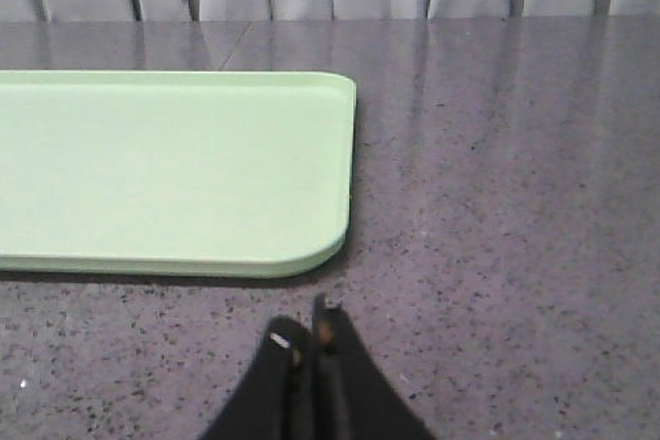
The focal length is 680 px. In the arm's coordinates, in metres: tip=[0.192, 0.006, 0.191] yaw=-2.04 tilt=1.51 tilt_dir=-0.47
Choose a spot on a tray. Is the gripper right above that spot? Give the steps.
Tray: at (150, 172)
Spot straight below the gripper: below the picture
Offset right in the picture ≈ -0.093 m
Offset up in the picture ≈ 0.262 m
Picture right, in the arm's axes = (cos(yaw), sin(yaw)) = (cos(-2.04), sin(-2.04)) = (-0.452, -0.892)
Picture up, in the arm's axes = (-sin(yaw), cos(yaw)) = (0.892, -0.452)
Move = offset right * picture right + offset up * picture up = -0.093 * (-0.452, -0.892) + 0.262 * (0.892, -0.452) = (0.276, -0.035) m
New position = tip + move = (0.192, 0.006) + (0.276, -0.035) = (0.468, -0.029) m
Length of the move = sqrt(0.276^2 + (-0.035)^2) = 0.278 m
Lined up (within 0.02 m)? 0.278 >= 0.02, so no
